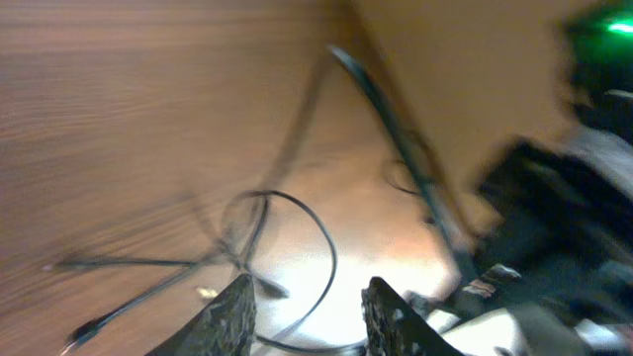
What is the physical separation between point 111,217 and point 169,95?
20.2 centimetres

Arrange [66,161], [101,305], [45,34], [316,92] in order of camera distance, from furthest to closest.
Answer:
[316,92] → [45,34] → [66,161] → [101,305]

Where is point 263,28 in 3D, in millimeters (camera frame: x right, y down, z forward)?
(-112, -314, 668)

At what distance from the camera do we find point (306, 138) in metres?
0.632

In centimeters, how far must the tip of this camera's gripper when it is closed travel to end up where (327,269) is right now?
47.7

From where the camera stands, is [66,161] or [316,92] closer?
[66,161]

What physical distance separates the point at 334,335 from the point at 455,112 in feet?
2.048

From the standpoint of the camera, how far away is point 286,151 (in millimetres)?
590

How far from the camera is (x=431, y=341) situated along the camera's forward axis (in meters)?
0.060

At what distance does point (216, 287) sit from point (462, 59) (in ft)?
2.456

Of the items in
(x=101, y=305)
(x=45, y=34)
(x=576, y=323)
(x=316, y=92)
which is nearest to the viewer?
(x=576, y=323)

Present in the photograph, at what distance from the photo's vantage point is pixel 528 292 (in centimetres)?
14.9

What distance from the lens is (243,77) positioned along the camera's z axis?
58.8cm

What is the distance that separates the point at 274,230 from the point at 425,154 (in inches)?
21.53

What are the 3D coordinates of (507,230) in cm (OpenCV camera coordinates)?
(9.1, 2.5, 15.2)

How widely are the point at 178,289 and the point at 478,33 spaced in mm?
808

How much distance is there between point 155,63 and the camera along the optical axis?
0.490 m

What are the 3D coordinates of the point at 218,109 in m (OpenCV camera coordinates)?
(-0.164, -0.115, 0.531)

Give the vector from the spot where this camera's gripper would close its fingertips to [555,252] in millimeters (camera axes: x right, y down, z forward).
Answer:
(107, -1, 46)

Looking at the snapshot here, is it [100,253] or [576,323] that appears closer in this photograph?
[576,323]

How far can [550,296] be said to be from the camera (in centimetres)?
14.6

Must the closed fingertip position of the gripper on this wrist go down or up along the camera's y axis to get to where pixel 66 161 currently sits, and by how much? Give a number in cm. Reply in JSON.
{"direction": "up", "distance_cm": 5.4}

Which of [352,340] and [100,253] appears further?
[352,340]

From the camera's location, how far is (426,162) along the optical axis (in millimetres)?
879

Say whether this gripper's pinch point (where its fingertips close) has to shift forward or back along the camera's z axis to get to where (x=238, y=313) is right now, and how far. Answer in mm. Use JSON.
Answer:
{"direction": "back", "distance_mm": 23}

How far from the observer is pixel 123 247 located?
38.2 centimetres

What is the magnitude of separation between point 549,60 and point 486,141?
0.215 m
